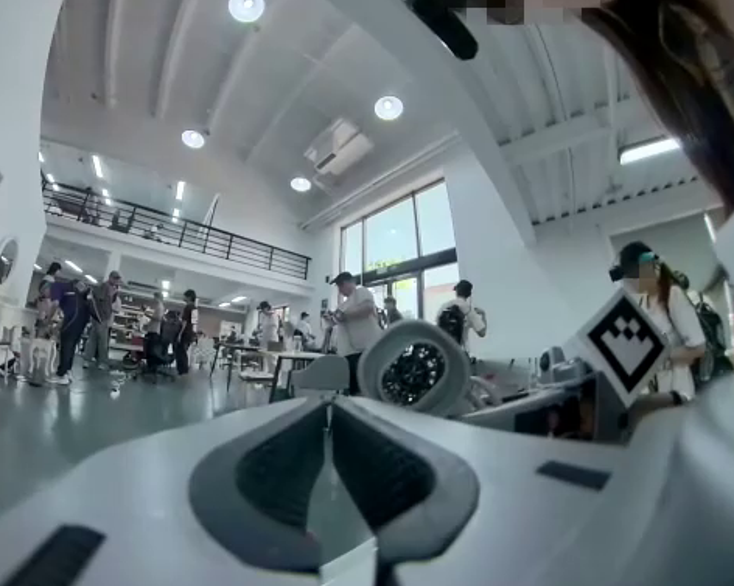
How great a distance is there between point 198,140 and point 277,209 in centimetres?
323.4

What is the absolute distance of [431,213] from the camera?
5.08 m

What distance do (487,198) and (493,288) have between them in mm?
1628

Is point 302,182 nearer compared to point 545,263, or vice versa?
point 545,263

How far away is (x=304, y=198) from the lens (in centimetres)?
724.3

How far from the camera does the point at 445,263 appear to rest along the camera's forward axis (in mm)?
4698

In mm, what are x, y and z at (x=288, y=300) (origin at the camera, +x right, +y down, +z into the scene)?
(-2543, 269, 7313)

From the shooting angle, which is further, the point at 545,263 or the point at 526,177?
the point at 545,263

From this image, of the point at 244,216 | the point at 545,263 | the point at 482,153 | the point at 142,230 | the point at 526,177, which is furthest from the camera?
the point at 244,216

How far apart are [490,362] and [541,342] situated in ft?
2.69

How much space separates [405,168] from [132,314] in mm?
7415

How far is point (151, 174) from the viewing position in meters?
4.37

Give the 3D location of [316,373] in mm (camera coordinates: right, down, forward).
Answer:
(-384, 640, 1758)

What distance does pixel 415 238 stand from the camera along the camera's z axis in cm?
529.6

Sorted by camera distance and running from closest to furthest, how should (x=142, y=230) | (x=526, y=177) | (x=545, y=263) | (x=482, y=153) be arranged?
1. (x=482, y=153)
2. (x=526, y=177)
3. (x=545, y=263)
4. (x=142, y=230)

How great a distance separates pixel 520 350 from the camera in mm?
3319

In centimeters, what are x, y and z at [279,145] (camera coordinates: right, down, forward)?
(-224.9, -398.7, 529.7)

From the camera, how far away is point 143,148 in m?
3.71

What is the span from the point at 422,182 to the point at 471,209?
5.054ft

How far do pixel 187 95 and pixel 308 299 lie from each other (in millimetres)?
6624

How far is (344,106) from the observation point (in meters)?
4.33

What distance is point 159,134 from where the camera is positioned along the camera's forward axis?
12.805ft

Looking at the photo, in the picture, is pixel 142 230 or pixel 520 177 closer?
pixel 520 177
